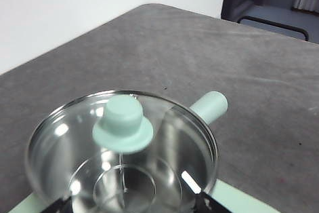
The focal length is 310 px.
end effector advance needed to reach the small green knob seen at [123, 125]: 10.9 centimetres
